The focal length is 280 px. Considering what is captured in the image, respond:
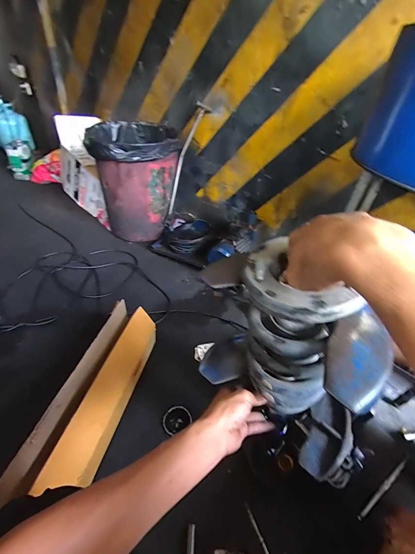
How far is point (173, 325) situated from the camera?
1.18m

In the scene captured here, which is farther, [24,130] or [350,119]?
[24,130]

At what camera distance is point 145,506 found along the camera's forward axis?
31.4cm

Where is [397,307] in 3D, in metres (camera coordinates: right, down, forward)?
(0.113, 0.018, 0.167)

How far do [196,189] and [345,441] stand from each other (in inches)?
60.53

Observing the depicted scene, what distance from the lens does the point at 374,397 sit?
0.868 ft

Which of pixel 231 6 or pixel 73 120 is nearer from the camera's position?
pixel 231 6

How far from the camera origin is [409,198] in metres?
1.06

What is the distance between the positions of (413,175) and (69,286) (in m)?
1.25

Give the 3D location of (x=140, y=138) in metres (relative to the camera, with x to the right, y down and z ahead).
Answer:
(-0.383, -0.787, 1.602)

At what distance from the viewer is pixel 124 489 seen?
308 millimetres

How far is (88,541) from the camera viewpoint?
27.4 centimetres

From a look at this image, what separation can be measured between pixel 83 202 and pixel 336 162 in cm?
142.9

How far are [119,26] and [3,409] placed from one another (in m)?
1.94

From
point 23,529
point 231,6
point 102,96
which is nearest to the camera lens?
point 23,529

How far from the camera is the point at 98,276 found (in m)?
1.28

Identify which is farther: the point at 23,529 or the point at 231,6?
the point at 231,6

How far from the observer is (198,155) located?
1535mm

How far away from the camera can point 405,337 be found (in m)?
0.16

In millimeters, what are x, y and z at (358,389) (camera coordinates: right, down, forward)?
(141, 106, 263)

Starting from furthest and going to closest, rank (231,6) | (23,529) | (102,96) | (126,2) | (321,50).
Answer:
(102,96), (126,2), (231,6), (321,50), (23,529)

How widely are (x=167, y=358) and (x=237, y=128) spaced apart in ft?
3.53

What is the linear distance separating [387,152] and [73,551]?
90.8cm
